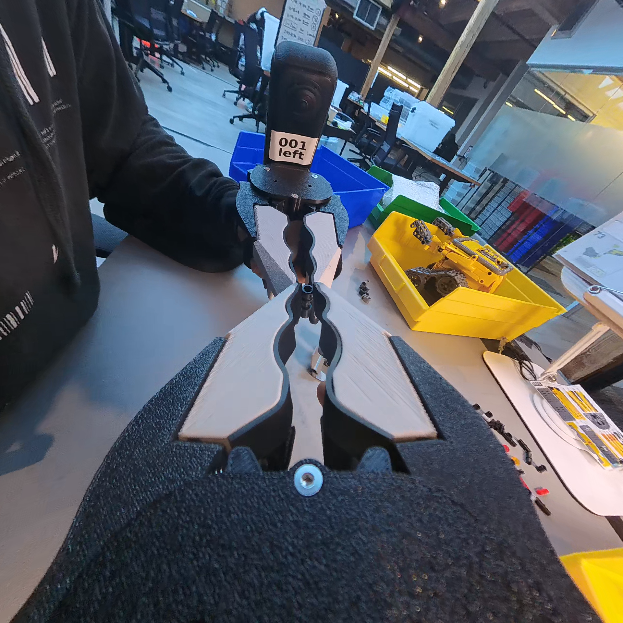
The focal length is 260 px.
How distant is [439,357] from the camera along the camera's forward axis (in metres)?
0.39

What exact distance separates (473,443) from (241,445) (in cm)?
5.5

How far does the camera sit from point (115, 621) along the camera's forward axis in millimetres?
36

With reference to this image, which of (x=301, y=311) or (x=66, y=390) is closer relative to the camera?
(x=301, y=311)

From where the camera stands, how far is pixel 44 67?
165mm

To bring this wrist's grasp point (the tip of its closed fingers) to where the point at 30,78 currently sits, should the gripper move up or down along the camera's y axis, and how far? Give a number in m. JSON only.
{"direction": "up", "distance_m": 0.124}

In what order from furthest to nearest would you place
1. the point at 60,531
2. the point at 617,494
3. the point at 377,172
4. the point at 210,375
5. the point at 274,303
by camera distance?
the point at 377,172, the point at 617,494, the point at 60,531, the point at 274,303, the point at 210,375

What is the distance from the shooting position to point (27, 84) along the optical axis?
0.504ft

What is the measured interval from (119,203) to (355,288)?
13.29 inches

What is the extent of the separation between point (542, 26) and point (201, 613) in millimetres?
7595

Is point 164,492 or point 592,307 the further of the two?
point 592,307

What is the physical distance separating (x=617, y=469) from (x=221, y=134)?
3.71m

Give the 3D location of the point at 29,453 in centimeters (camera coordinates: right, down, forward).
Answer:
(-16.8, 8.4, 15.6)

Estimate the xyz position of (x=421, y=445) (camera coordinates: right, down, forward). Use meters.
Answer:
(0.026, 0.032, 0.062)

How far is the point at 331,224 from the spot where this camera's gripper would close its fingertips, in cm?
8.2

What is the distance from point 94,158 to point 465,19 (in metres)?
7.81

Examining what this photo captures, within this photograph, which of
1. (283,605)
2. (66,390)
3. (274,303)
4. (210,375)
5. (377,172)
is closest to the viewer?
(283,605)

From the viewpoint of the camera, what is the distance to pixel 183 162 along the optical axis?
0.30 meters

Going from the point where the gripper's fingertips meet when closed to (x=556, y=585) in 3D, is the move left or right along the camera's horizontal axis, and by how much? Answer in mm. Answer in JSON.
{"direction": "right", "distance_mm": 40}

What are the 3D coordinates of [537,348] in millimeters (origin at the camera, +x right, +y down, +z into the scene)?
(474, 77, 548)

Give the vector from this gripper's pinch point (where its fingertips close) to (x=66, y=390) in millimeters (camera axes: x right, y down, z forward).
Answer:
(-173, 70, 32)

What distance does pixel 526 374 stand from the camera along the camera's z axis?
44.2 centimetres

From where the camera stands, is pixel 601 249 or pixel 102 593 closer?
pixel 102 593

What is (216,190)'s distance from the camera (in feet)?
0.99

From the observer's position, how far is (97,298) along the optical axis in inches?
9.34

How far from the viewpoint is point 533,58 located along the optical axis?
14.486ft

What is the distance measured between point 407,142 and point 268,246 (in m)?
3.94
